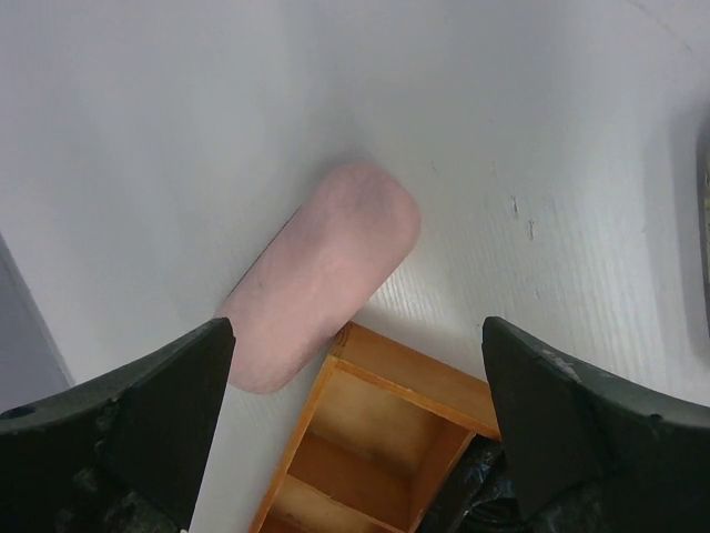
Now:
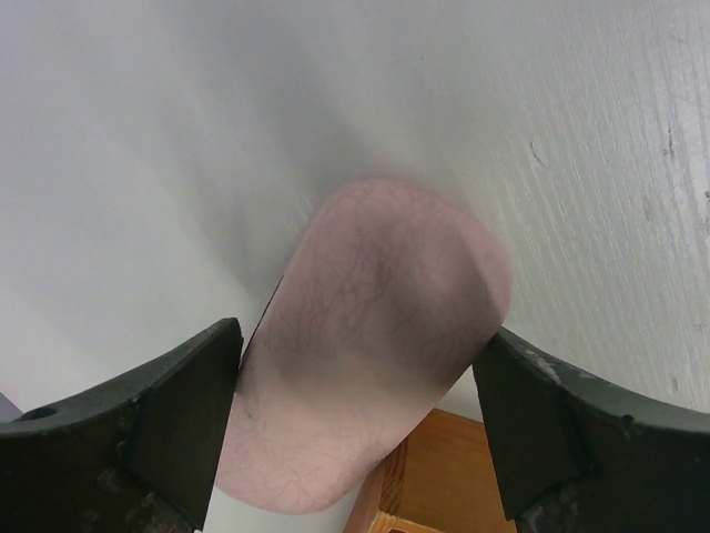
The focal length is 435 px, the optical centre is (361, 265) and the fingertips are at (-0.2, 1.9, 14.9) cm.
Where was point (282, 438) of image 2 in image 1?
[275, 306]
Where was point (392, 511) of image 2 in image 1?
[336, 355]
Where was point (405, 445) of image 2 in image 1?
[347, 334]
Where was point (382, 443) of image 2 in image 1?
[334, 318]
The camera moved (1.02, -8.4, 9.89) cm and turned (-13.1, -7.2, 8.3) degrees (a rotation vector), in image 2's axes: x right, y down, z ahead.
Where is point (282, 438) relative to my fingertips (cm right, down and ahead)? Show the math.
Same point in image 1: (275, 306)
Lens distortion: small
Corrected for the turn = (275, 306) rotated by (13.1, 7.2, -8.3) degrees = (330, 214)
Parallax in y = 214 - 438 = -224 px
Pixels from centre = 214 - 265 = -51 px
Depth = (focal length × move down - pixels from centre × move ahead) / parallax = (435 × (-8.4) - (-51) × 9.89) / (-224) = (-3654 - (-504.39)) / (-224) = -3149.61 / (-224) = 14.1 cm
Right of the camera = (x - centre x) × depth / focal length = (282 - 361) × 14.1 / 435 = -2.6 cm
Down from the camera = (y - centre y) × depth / focal length = (438 - 265) × 14.1 / 435 = 5.6 cm
Offset = (right, down, depth) - fingertips = (-2.6, 5.6, 14.1) - (-0.2, 1.9, 14.9) = (-2.4, 3.7, -0.8) cm
Between the fingers? maybe
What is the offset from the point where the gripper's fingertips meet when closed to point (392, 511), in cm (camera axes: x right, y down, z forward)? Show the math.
Same point in image 1: (336, 355)
Lens distortion: small
Corrected for the turn = (336, 355) rotated by (13.1, 7.2, -8.3) degrees = (397, 253)
Parallax in y = 253 - 511 = -258 px
Pixels from centre = 253 - 265 = -12 px
Depth = (focal length × move down - pixels from centre × move ahead) / parallax = (435 × (-8.4) - (-12) × 9.89) / (-258) = (-3654 - (-118.68)) / (-258) = -3535.32 / (-258) = 13.7 cm
Right of the camera = (x - centre x) × depth / focal length = (392 - 361) × 13.7 / 435 = 1.0 cm
Down from the camera = (y - centre y) × depth / focal length = (511 - 265) × 13.7 / 435 = 7.7 cm
Offset = (right, down, depth) - fingertips = (1.0, 7.7, 13.7) - (-0.2, 1.9, 14.9) = (1.2, 5.8, -1.2) cm
Between the fingers? no
